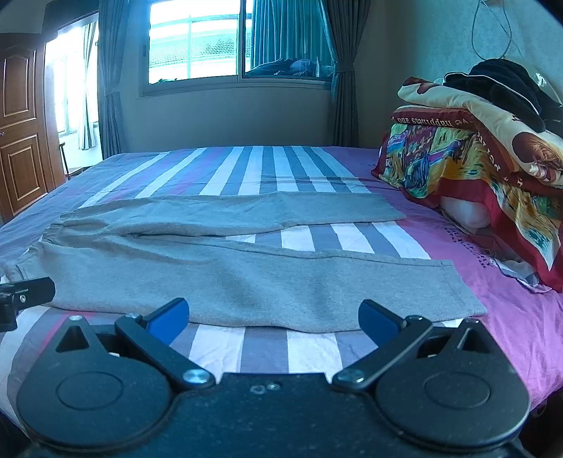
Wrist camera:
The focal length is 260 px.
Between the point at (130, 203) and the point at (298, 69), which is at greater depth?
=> the point at (298, 69)
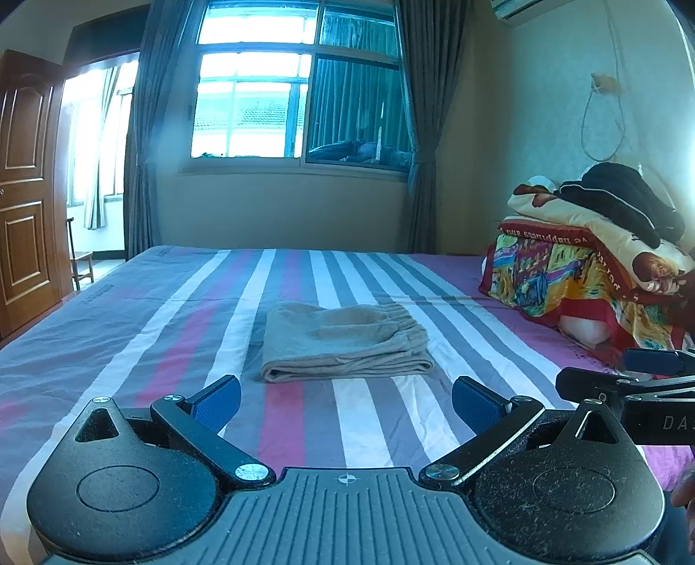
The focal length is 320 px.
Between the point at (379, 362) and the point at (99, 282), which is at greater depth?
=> the point at (99, 282)
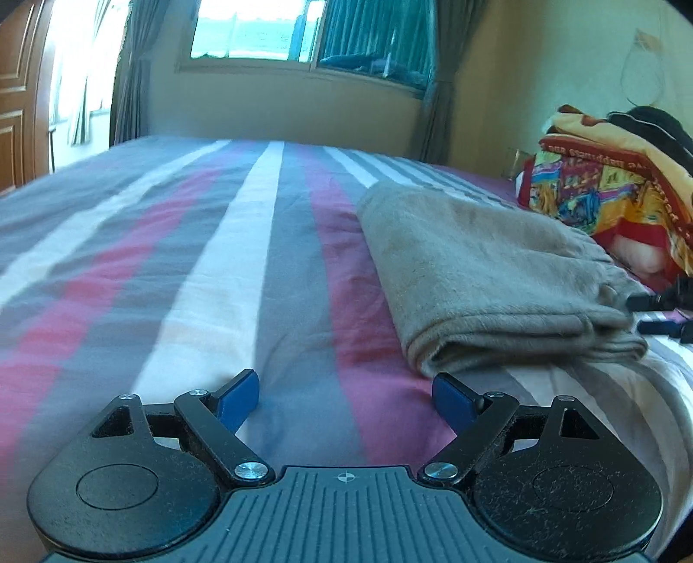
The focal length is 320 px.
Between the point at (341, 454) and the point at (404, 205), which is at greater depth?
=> the point at (404, 205)
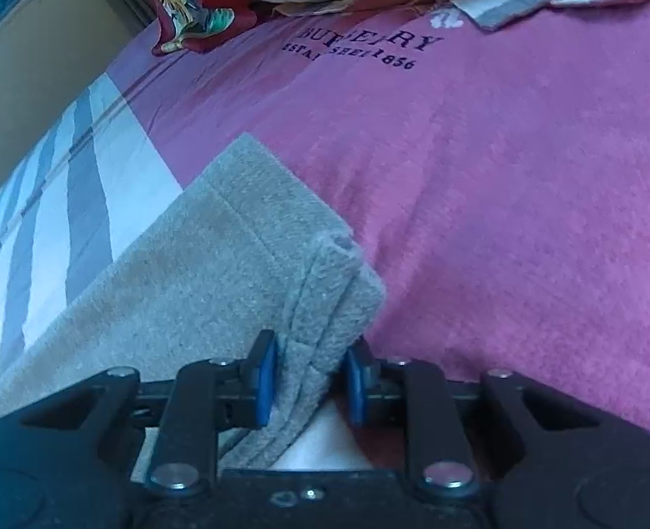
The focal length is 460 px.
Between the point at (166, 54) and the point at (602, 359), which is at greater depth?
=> the point at (166, 54)
